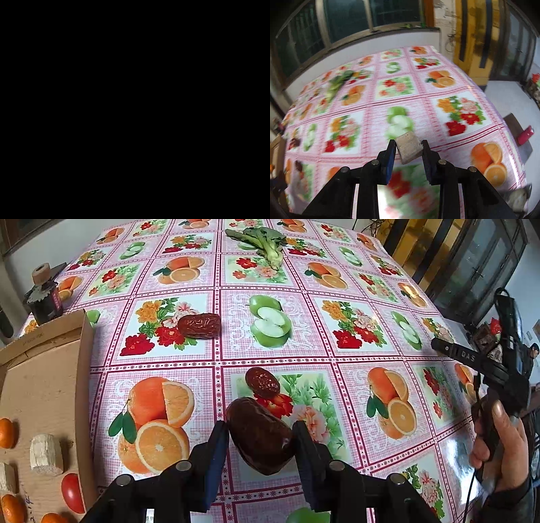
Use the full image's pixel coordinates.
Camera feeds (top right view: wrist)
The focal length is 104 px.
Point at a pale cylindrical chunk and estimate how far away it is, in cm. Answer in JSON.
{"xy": [408, 149], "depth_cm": 9.7}
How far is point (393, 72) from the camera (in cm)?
31.8
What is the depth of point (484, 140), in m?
0.141
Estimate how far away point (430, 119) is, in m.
0.186
